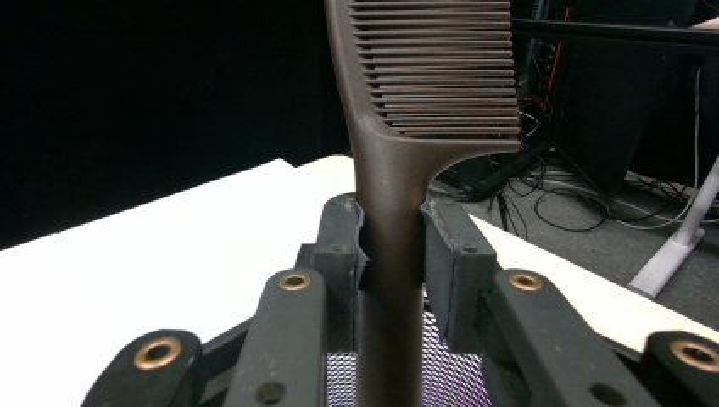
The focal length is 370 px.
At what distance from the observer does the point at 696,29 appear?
65.4cm

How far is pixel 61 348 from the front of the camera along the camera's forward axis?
242 mm

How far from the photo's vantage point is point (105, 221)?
0.370 m

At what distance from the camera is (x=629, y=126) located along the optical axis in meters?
1.209

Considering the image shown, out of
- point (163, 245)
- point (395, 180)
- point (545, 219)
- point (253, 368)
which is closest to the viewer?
point (253, 368)

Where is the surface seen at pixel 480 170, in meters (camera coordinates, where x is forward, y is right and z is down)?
(1.561, 0.521, -0.143)

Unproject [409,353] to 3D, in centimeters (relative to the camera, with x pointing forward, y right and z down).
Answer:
(9.7, 1.4, 3.9)

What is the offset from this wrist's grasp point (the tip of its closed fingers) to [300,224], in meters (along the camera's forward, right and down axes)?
(0.246, -0.064, 0.012)

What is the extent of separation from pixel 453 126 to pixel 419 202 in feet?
0.069

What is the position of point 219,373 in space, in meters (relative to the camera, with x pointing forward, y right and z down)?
(0.064, -0.024, 0.030)

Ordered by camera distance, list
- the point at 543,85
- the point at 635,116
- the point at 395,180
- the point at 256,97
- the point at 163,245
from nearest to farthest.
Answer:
the point at 395,180 → the point at 163,245 → the point at 256,97 → the point at 635,116 → the point at 543,85

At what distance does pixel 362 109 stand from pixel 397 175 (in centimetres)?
1.9

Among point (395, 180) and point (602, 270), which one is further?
point (602, 270)

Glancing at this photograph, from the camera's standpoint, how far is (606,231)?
4.464ft

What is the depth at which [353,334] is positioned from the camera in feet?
0.252

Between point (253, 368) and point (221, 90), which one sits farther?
point (221, 90)

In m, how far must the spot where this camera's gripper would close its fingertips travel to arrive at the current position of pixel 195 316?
0.207

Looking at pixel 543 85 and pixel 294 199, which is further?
pixel 543 85

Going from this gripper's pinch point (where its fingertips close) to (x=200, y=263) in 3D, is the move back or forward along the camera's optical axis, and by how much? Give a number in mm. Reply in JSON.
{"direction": "forward", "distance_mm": 199}

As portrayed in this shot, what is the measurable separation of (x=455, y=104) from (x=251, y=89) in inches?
33.00

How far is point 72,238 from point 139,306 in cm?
14.0

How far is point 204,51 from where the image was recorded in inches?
29.19

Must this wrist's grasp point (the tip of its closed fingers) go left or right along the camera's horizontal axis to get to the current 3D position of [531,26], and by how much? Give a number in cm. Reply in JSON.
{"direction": "right", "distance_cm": 39.9}

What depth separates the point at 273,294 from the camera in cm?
6.5

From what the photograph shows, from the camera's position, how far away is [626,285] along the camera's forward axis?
1129 millimetres

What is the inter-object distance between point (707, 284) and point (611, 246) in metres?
0.261

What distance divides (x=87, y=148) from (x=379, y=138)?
725 millimetres
